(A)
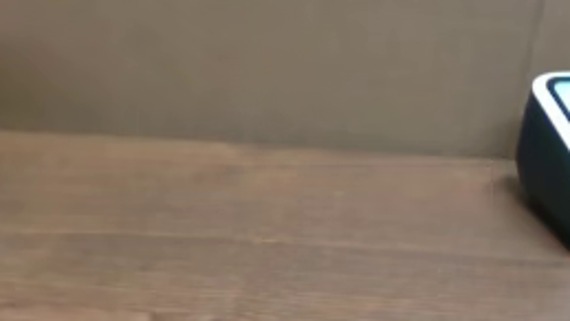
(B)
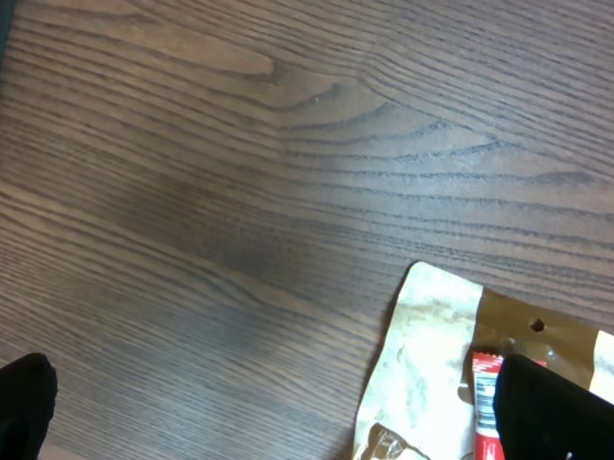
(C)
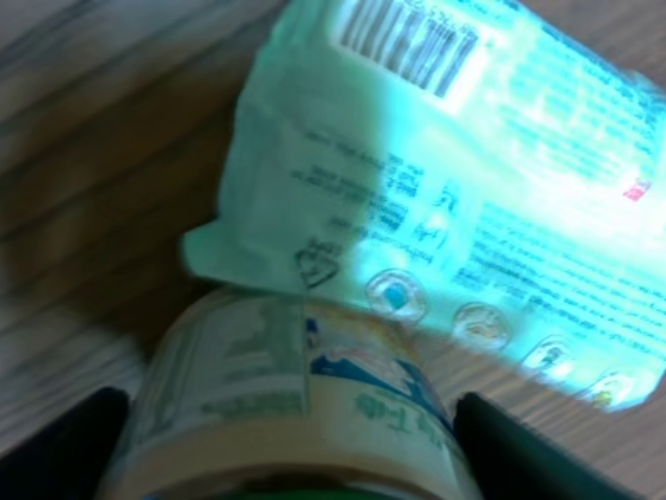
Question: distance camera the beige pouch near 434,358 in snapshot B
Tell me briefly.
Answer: Its depth is about 254 mm.

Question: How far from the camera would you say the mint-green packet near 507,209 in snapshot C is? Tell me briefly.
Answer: 98 mm, roughly.

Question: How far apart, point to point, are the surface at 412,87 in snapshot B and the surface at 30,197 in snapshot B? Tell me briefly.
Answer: I'd say 240 mm.

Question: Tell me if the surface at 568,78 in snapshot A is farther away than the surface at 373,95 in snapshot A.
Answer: no

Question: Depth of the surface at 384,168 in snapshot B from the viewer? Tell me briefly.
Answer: Looks like 242 mm.

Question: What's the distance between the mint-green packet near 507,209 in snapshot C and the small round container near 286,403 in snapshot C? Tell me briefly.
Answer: 62 mm or so.

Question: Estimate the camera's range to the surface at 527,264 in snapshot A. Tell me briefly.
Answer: The camera is 475 mm from the surface at 527,264 in snapshot A.

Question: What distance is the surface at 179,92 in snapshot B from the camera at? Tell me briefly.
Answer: 237 mm.

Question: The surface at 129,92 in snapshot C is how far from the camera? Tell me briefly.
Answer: Around 89 mm.

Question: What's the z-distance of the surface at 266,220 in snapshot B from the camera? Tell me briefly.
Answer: Roughly 247 mm.

